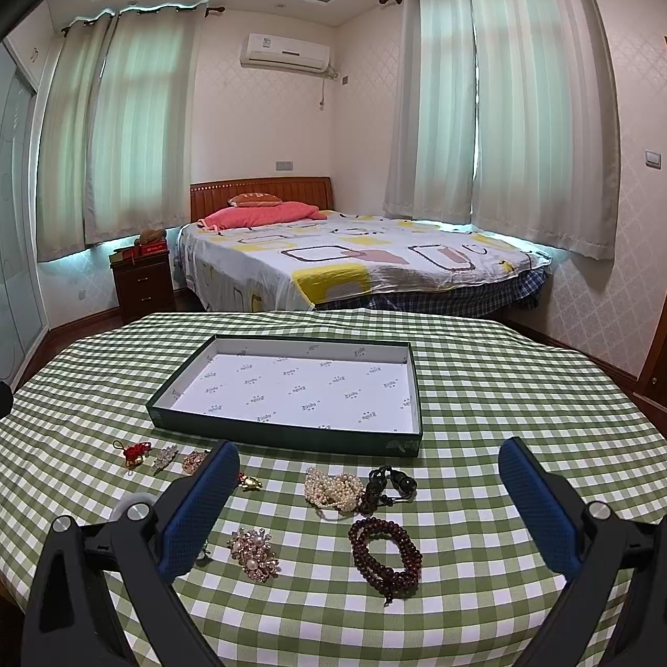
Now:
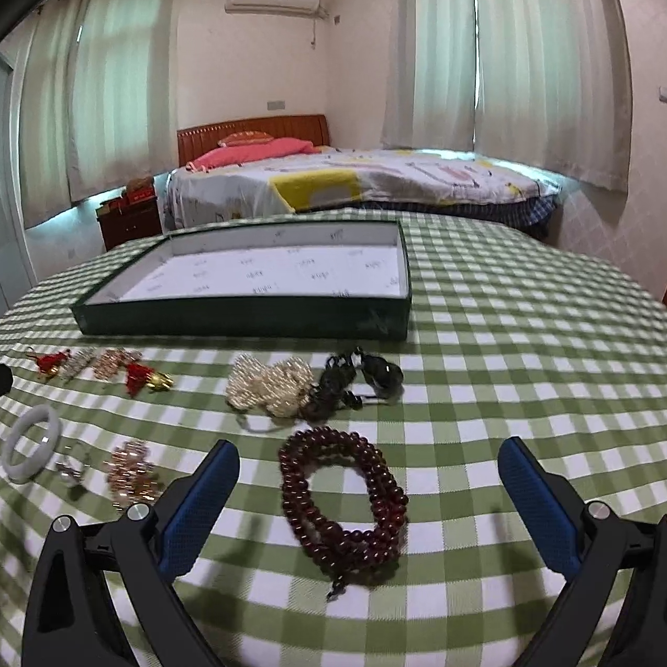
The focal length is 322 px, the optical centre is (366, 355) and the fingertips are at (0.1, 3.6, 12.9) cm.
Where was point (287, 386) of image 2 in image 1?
[347, 492]
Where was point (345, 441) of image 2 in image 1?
[385, 526]
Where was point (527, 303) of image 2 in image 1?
[504, 417]
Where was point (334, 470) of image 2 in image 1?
[380, 541]
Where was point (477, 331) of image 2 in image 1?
[464, 446]
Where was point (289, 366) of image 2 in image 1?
[346, 478]
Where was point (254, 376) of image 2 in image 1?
[324, 485]
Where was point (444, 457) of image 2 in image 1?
[440, 532]
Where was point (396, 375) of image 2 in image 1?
[412, 485]
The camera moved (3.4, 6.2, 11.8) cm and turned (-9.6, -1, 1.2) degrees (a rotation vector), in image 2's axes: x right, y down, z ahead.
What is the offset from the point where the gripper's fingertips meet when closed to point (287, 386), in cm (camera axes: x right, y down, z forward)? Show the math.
In image 1: (347, 492)
Lens distortion: small
Without the rotation = (347, 492) rotated by (9.6, 1, -1.2) degrees = (356, 432)
Shift in x = 356 - 287 = 69 px
Pixels from centre = 356 - 366 = -10 px
Depth = (focal length * move right - pixels from centre * move ahead) / shift = (322 * 3.4 - (-10) * 11.8) / 69 = (1094.8 - (-118)) / 69 = 1212.8 / 69 = 17.6 cm
Right of the camera = (x - centre x) * depth / focal length = (287 - 366) * 17.6 / 322 = -4.3 cm
Down from the camera = (y - centre y) * depth / focal length = (386 - 355) * 17.6 / 322 = 1.7 cm
Offset = (right, down, depth) - fingertips = (-4.3, 1.7, 17.6) - (0.1, 3.6, 12.9) = (-4.4, -1.9, 4.7) cm
Between the fingers? no
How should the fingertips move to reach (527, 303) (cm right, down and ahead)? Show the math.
In image 1: (504, 417)
Lens distortion: too large to triangulate
Estimated depth ≈ 27.9 cm
Right of the camera ≈ 15.5 cm
Down from the camera ≈ -5.0 cm
Offset = (right, down, depth) - fingertips = (15.5, -5.0, 27.9) - (0.1, 3.6, 12.9) = (15.4, -8.6, 15.0) cm
Between the fingers? no
